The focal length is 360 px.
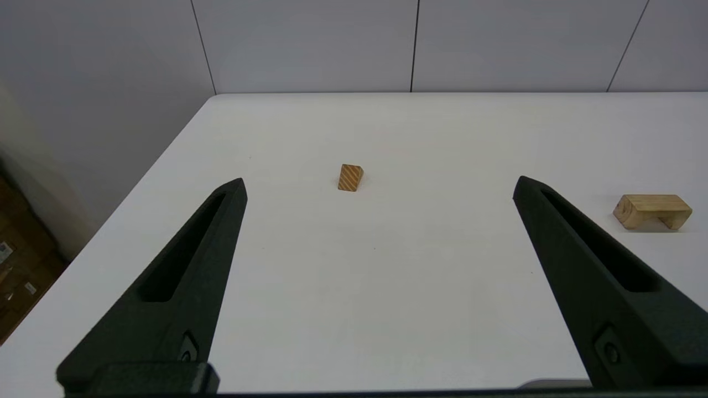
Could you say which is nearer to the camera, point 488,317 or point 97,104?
point 488,317

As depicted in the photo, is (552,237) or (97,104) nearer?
(552,237)

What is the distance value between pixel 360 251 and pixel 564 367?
208 mm

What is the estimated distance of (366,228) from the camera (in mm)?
412

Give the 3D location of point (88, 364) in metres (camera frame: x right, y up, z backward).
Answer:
(-0.044, -0.026, -0.058)

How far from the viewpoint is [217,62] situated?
0.69m

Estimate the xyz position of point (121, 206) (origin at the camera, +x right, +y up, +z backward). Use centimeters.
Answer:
(-29.6, -0.3, -44.3)

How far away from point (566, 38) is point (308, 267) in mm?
645

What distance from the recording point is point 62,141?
80.2 centimetres

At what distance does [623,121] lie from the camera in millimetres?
618

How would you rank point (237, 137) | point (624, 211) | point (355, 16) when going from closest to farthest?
point (624, 211) → point (237, 137) → point (355, 16)

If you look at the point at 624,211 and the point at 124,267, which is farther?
the point at 624,211

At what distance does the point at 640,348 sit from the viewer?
0.226 feet

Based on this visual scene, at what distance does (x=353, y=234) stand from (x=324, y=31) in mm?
433

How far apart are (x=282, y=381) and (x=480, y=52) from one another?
2.138ft

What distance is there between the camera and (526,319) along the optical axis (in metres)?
0.32

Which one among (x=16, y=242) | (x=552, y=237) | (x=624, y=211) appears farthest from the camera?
(x=16, y=242)

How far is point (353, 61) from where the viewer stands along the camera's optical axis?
686 millimetres

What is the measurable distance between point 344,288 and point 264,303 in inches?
3.00

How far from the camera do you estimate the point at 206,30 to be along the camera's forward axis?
0.65 m

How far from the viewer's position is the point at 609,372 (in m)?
0.08

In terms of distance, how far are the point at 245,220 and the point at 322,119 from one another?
277 mm

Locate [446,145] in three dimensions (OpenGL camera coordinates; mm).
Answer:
(137, 91, -556)
